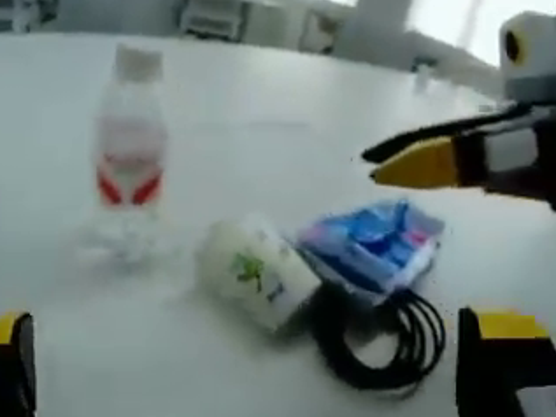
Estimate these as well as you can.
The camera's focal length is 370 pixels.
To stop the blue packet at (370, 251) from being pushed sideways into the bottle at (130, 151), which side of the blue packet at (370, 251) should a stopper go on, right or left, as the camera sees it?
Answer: Left
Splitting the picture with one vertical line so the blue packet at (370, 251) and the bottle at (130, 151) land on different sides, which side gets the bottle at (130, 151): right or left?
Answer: Left
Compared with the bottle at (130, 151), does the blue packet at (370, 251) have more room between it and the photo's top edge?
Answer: Yes
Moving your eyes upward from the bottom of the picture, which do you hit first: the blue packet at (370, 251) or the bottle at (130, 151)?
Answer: The blue packet
